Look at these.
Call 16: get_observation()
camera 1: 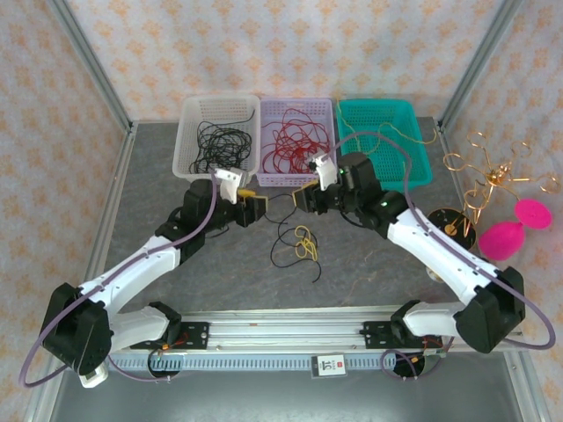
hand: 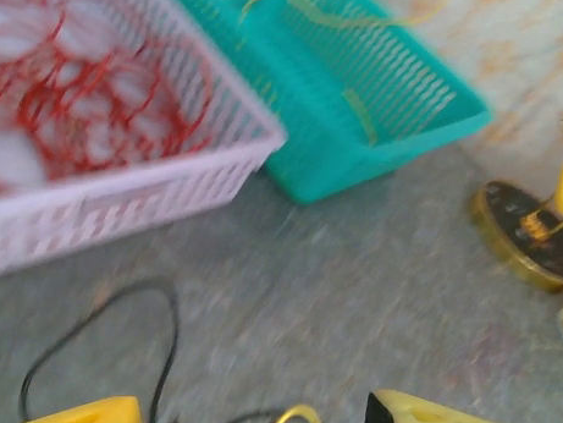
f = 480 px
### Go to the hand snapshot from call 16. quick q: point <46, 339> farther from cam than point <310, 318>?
No.

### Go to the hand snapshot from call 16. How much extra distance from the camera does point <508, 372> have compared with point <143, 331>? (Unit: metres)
0.134

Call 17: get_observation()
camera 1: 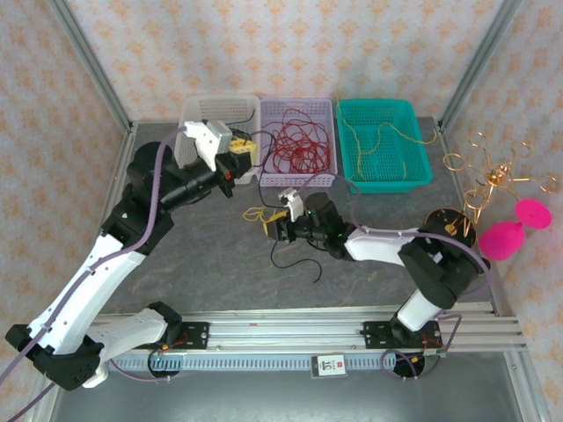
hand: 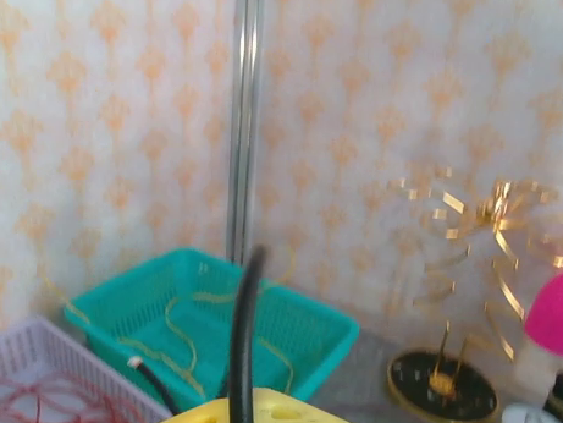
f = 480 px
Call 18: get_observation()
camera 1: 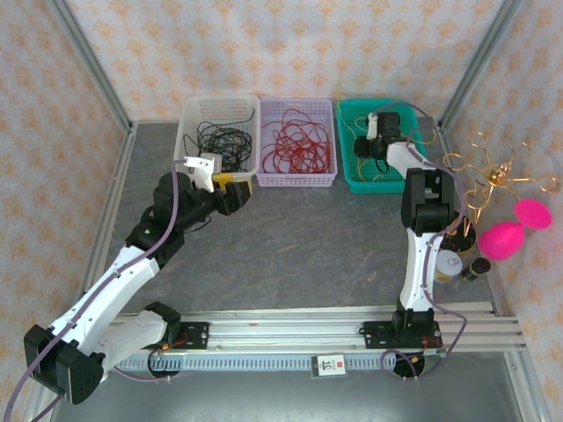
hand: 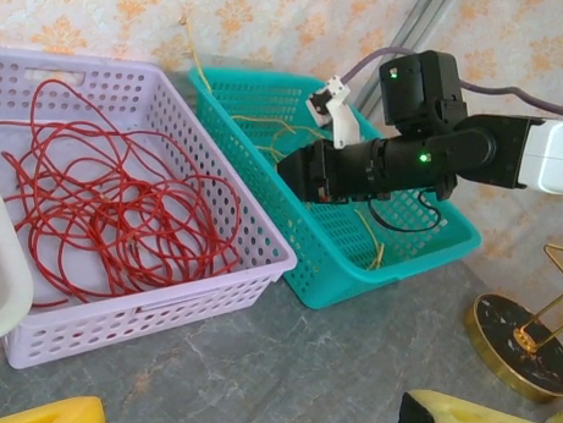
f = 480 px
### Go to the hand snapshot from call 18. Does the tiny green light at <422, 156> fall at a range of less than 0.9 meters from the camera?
Yes.

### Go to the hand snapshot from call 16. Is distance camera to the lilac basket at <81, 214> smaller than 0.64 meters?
Yes.

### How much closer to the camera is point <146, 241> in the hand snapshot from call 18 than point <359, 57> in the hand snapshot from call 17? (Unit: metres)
0.278

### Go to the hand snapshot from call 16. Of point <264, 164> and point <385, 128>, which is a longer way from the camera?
point <385, 128>

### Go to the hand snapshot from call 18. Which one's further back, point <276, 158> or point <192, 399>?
point <276, 158>

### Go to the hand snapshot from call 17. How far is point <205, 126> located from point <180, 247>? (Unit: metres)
0.229

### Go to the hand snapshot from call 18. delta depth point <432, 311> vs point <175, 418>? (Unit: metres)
0.261

